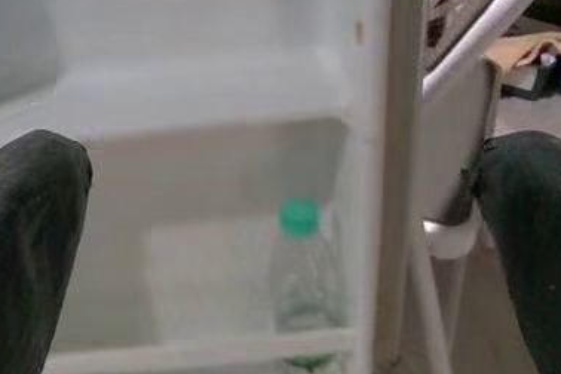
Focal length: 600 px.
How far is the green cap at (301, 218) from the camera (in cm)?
49.2
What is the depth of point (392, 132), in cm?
39.8
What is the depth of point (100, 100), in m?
0.420
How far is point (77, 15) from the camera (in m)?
0.418
